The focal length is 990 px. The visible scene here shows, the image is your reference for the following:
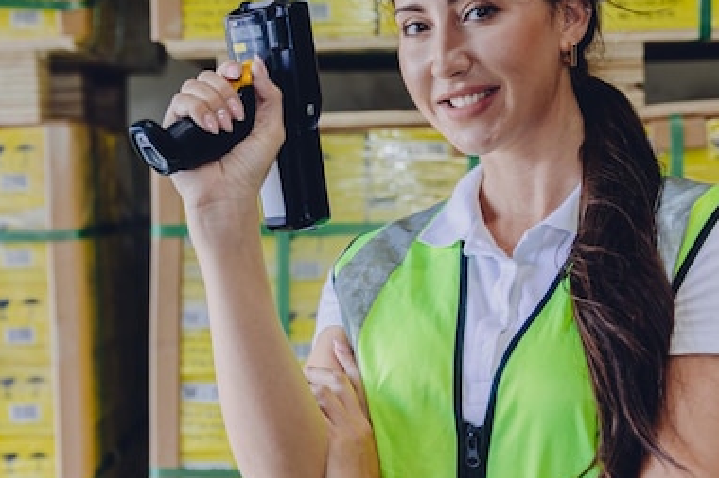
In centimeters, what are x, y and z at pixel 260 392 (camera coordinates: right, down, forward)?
(-13, 21, 133)

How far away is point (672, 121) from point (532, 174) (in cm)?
128

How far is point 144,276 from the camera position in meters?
3.72

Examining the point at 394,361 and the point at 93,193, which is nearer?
the point at 394,361

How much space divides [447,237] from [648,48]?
206 cm

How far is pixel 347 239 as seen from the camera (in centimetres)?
275

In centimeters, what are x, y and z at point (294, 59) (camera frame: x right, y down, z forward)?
(-9, -24, 131)

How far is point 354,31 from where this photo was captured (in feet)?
8.89

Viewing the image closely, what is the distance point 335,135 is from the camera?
2.73 metres

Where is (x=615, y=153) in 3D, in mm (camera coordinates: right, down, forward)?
(374, -125, 1488)

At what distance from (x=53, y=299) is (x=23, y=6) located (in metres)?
0.85

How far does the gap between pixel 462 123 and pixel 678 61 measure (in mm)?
2633

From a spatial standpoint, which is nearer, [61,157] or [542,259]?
[542,259]

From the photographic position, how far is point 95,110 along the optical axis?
3.51 metres

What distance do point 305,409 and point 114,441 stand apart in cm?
202

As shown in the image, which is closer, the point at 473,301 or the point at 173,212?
the point at 473,301

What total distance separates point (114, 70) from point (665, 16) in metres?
1.96

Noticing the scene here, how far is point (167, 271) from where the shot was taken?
9.10ft

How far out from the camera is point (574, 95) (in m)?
1.56

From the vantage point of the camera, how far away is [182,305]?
279cm

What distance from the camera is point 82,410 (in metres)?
2.82
